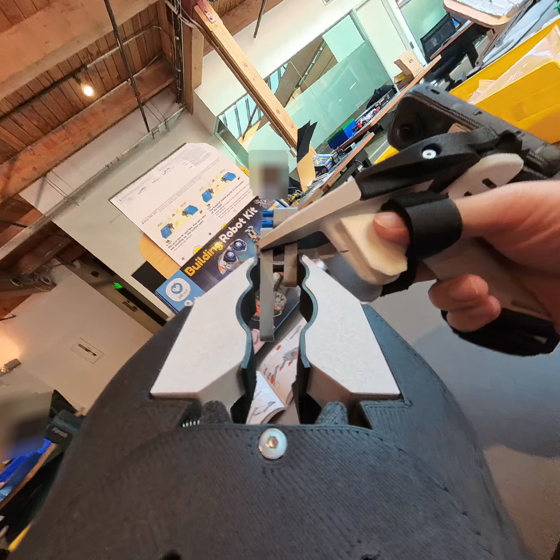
Q1. 4.5 inches: is the spot at pixel (x=370, y=458) farther than that from the camera? Answer yes or no.
A1. no

Q2. Find the depth of the spot at pixel (x=205, y=107). In inches, please.
A2. Roughly 155.5 inches from the viewpoint.

Q3. How much distance separates the camera from the spot at pixel (x=521, y=228), in inches?
A3. Its depth is about 4.0 inches.

Q4. Which one is more distant from the lens: the spot at pixel (x=453, y=235) or the spot at pixel (x=436, y=73)?
A4. the spot at pixel (x=436, y=73)

